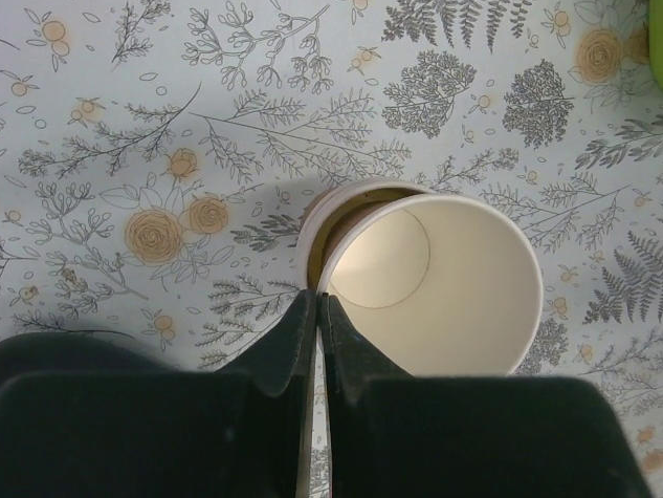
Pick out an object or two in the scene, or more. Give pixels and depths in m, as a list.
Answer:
- paper cup (435, 289): 0.217 m

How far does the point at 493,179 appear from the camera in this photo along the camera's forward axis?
1.063ft

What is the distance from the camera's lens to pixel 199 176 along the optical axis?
0.283m

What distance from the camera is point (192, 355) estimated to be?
312 millimetres

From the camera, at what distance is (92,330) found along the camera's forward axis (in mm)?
294

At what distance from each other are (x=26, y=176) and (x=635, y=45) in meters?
0.451

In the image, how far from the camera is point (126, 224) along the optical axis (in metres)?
0.282

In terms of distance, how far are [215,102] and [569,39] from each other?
10.43 inches

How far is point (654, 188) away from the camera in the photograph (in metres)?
0.352

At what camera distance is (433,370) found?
0.596 feet

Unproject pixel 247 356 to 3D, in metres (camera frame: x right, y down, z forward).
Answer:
(-0.018, 0.023, 0.087)

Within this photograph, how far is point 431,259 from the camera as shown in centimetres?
22.5

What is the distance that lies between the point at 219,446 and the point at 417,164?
30.0cm

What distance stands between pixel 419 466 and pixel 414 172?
296 millimetres

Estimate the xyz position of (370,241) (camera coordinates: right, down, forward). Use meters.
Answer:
(0.022, -0.004, 0.231)

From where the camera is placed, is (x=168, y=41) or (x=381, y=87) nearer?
(x=168, y=41)
